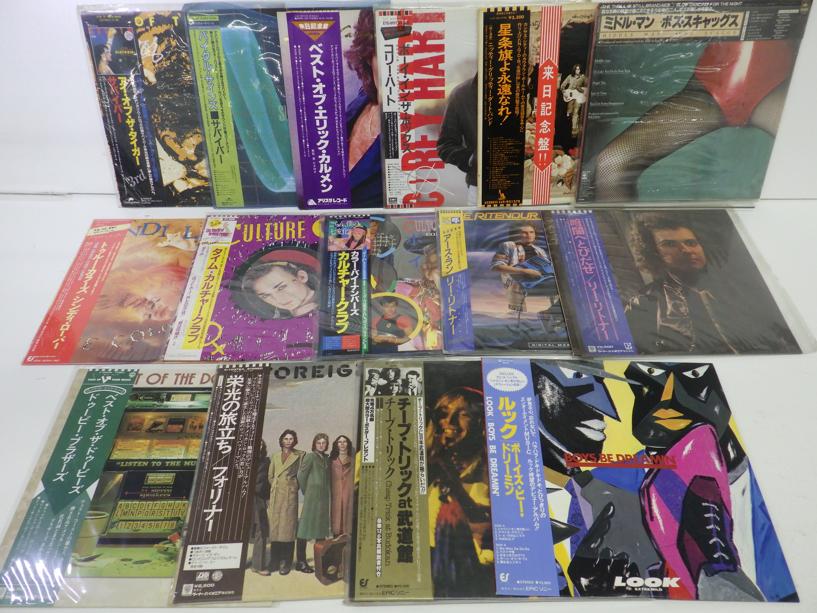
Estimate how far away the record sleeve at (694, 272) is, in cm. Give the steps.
Edge pixels: (544, 212), (811, 344)
Physical size ≈ 46.2 cm
Apparent size = √((811 - 544)² + (344 - 212)²) = 298 px
Focal length ≈ 660 px
Distance from the camera = focal length · physical size / apparent size = 660 · 46.2 / 298 = 102.3 cm
